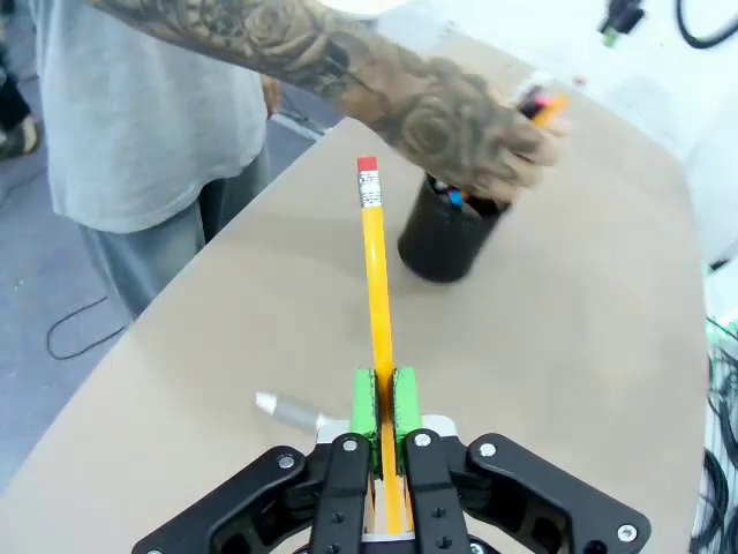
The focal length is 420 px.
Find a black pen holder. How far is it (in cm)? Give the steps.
Pixel: (444, 237)
Endpoints: (408, 217), (481, 249)
Apparent size = sqrt((481 - 408)**2 + (249 - 217)**2) = 80 px
Physical size ~ 7.2 cm
Depth = focal length * physical size / apparent size = 420 * 7.2 / 80 = 37.8 cm
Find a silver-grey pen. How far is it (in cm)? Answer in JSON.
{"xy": [288, 411], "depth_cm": 29.9}
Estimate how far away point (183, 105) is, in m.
0.392
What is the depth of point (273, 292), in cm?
36.1
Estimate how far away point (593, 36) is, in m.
1.322
